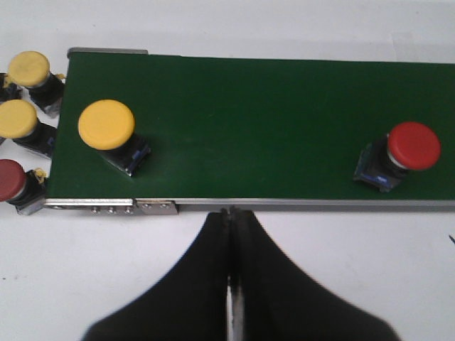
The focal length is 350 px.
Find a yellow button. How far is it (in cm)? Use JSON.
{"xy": [106, 121], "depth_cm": 26.4}
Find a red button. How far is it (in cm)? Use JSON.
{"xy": [414, 145], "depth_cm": 26.5}
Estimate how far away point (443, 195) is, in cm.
32.5
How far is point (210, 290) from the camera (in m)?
0.07
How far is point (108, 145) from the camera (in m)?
0.26
